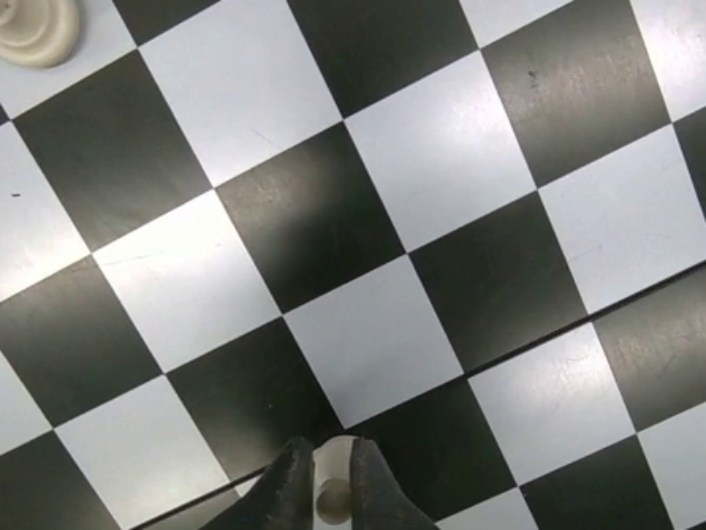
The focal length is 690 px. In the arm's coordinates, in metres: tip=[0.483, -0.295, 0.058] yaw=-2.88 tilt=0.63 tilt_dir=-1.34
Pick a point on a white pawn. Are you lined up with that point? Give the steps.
White pawn: pixel (21, 10)
Where the gripper would land, going straight down: (333, 425)
Gap right in the image ≈ -0.057 m
Gap up in the image ≈ 0.088 m
Image right, in the arm's axes = (cos(yaw), sin(yaw)) = (cos(-2.88), sin(-2.88)) = (-0.966, -0.259)
Image up, in the arm's axes = (-sin(yaw), cos(yaw)) = (0.259, -0.966)
Move = gap right * image right + gap up * image up = -0.057 * (-0.966, -0.259) + 0.088 * (0.259, -0.966) = (0.078, -0.070) m
Target = tip + move = (0.483, -0.295) + (0.078, -0.070) = (0.561, -0.365) m
Distance to move = sqrt(0.078^2 + (-0.070)^2) = 0.105 m
Lined up (within 0.02 m)? 0.105 >= 0.02, so no
